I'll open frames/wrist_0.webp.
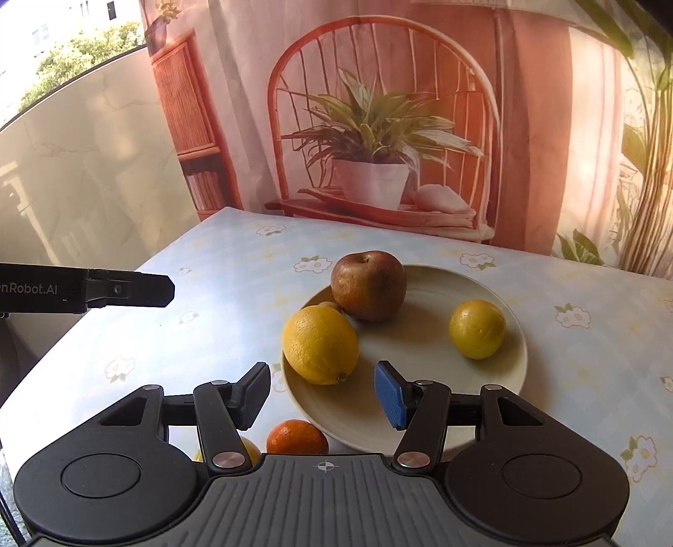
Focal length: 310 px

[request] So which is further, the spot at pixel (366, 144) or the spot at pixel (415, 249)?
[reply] The spot at pixel (366, 144).
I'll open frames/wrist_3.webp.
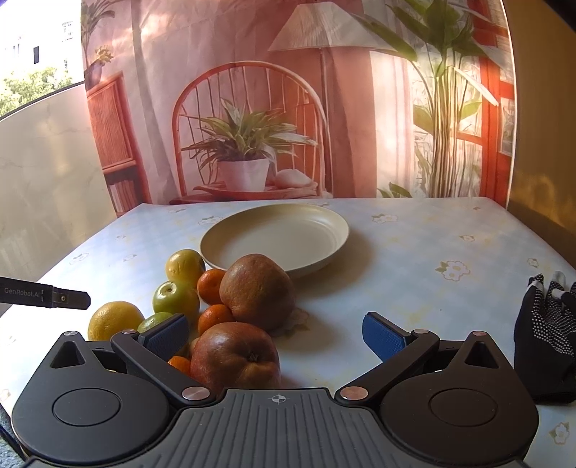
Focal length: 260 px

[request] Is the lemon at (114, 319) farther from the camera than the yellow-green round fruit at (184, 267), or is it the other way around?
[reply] The yellow-green round fruit.
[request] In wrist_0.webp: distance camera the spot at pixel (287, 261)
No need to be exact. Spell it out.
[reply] Forty centimetres.
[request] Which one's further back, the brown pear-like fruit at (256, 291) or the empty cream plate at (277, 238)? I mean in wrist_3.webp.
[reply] The empty cream plate.
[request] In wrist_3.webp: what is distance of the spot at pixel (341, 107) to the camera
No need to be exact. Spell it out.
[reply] Fifty-three centimetres.
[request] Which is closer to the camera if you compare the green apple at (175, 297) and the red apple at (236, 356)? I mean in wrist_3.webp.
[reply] The red apple.
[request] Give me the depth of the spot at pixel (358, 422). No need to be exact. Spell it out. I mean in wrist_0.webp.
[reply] Twenty-one centimetres.
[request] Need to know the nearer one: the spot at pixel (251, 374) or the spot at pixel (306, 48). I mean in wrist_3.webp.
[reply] The spot at pixel (251, 374).
